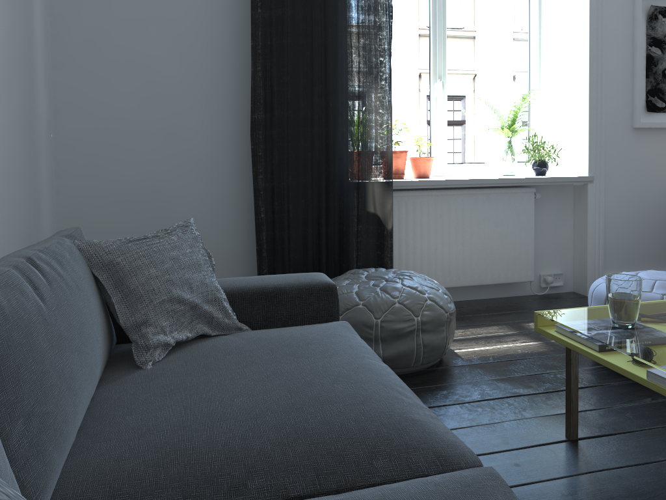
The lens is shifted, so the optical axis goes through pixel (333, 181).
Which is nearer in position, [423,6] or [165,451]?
[165,451]

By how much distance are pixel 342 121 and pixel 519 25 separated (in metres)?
1.75

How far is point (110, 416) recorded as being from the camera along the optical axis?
1.20m

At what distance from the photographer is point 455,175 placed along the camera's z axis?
3953 mm

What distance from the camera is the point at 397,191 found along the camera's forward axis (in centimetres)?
342

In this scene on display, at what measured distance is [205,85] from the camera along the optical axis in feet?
10.0

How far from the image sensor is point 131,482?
38.0 inches

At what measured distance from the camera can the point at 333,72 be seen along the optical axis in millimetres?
3093

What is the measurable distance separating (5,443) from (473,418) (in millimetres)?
1567

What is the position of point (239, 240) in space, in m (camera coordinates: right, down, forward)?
(-0.51, 0.32, 3.13)

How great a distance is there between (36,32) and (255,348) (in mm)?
1954

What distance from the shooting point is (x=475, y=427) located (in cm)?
192

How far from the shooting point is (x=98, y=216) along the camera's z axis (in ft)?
9.69

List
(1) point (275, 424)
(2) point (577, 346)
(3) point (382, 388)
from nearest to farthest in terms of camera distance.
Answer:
(1) point (275, 424) < (3) point (382, 388) < (2) point (577, 346)

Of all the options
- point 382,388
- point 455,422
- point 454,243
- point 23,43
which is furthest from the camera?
point 454,243

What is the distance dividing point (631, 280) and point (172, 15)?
2.46 meters

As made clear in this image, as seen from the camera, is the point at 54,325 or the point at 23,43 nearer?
the point at 54,325

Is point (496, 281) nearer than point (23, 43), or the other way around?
point (23, 43)

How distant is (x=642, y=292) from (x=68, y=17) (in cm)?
293

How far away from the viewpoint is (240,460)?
3.33 feet

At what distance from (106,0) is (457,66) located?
2253 mm

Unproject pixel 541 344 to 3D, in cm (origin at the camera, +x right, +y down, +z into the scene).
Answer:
(100, 78, 275)

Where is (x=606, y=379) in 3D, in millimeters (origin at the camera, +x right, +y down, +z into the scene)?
(1101, 797, 2305)
